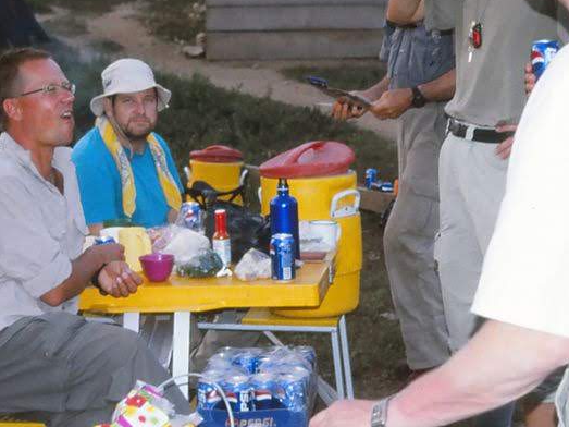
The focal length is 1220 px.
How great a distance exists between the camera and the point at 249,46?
19.6 meters

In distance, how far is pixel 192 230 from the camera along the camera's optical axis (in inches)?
186

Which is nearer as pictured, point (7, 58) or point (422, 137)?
point (7, 58)

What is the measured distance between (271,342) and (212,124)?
7.07 meters

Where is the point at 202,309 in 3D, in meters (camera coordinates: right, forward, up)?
(-0.29, 4.30, -0.34)

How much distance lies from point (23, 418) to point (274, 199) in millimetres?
1185

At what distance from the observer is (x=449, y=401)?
210 cm

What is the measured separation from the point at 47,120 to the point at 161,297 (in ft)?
2.43

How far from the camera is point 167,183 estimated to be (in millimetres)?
5486

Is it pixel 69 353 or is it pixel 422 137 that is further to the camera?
pixel 422 137

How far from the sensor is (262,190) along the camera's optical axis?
5.32 metres

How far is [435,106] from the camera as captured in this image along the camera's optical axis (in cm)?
583

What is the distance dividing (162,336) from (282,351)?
32.2 inches

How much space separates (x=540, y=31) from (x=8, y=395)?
2.20 m

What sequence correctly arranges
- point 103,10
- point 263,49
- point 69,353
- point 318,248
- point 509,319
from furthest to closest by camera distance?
point 103,10 → point 263,49 → point 318,248 → point 69,353 → point 509,319

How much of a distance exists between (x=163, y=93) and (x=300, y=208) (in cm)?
101

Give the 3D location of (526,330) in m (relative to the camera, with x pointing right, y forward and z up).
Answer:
(0.39, 1.97, -0.19)

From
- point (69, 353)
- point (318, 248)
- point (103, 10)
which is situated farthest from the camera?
point (103, 10)

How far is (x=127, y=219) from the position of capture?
5.27 m

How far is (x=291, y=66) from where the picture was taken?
18.8 m

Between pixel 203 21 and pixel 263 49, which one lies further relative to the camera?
pixel 203 21

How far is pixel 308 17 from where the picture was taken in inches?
764

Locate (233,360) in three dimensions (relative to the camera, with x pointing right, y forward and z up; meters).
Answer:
(-0.19, 4.60, -0.55)
